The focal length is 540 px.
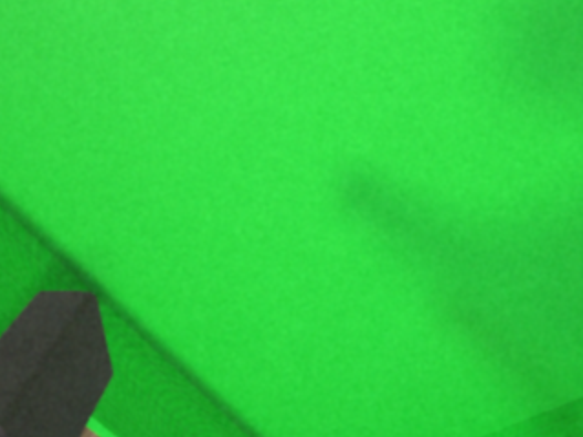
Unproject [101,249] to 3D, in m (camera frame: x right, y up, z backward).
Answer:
(-0.060, -0.009, -0.185)

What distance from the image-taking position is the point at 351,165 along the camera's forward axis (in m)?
0.158

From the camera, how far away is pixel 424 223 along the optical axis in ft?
0.544

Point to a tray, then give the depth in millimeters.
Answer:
(375, 68), 140 millimeters

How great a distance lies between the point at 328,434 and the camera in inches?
8.81

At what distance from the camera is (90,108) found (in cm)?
15.8

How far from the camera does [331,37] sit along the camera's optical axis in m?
0.137

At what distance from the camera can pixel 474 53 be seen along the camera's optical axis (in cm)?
13.5

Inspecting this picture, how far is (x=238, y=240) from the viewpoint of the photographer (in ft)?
0.581

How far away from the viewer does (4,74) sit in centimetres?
15.5

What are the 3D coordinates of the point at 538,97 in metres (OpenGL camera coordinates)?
(0.068, 0.033, -0.139)
